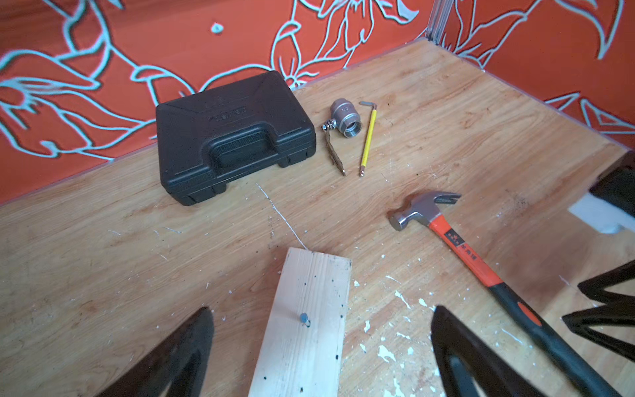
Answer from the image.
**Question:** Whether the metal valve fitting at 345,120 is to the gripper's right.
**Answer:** yes

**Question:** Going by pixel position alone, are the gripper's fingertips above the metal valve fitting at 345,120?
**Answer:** No.

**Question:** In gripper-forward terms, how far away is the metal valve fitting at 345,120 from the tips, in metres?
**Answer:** The metal valve fitting at 345,120: 0.338 metres.

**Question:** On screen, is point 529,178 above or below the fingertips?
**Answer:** Point 529,178 appears above the fingertips in the 2D image.

